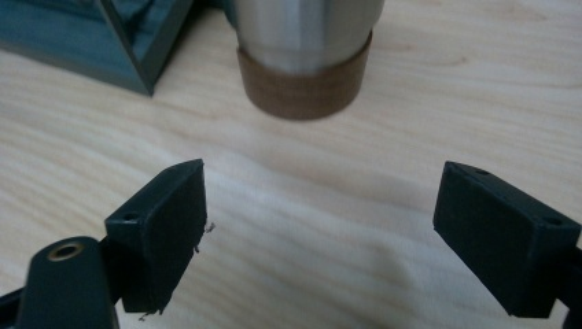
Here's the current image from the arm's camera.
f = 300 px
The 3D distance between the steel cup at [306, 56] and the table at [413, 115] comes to 7.0 cm.
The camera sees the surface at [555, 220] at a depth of 6.1 cm.
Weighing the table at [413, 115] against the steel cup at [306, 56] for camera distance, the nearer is the steel cup.
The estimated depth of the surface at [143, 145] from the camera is 15.1 cm.
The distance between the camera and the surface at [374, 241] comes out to 12.2 cm.
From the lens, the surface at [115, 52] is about 16.6 cm away.
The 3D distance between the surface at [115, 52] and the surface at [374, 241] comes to 16.8 cm.
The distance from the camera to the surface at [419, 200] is 13.1 cm.
